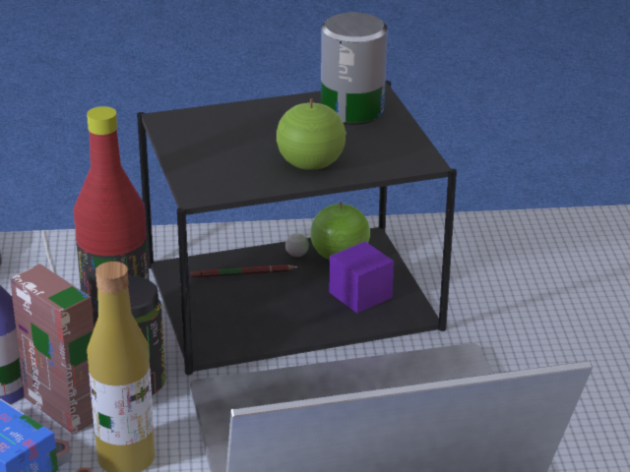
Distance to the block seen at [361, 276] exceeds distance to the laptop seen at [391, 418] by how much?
That's about 1.2 ft.
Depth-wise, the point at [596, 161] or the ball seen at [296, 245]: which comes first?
It looks like the ball seen at [296, 245] is nearer.
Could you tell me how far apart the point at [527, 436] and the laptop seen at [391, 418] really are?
Best guess: 0.5 ft.
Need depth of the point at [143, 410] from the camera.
Estimated at 4.9 ft.
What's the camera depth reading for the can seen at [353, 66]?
Maybe 5.5 ft.
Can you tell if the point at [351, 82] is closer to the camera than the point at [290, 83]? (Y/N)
Y
